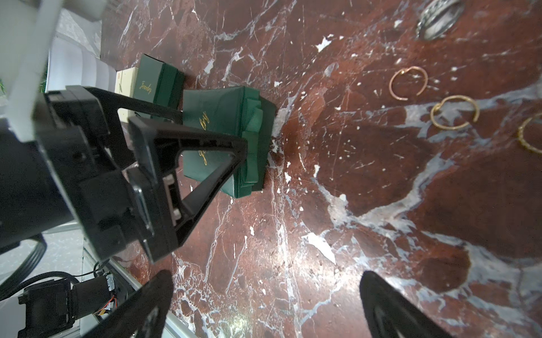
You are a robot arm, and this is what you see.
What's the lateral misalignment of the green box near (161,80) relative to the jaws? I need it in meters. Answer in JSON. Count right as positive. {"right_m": -0.146}
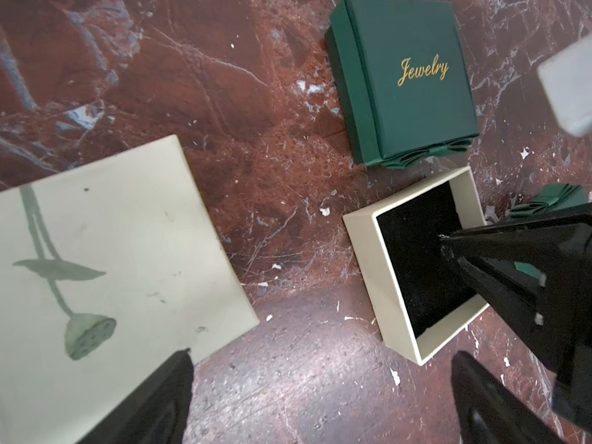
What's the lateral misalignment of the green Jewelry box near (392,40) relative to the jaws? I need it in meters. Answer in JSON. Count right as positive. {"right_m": 0.038}
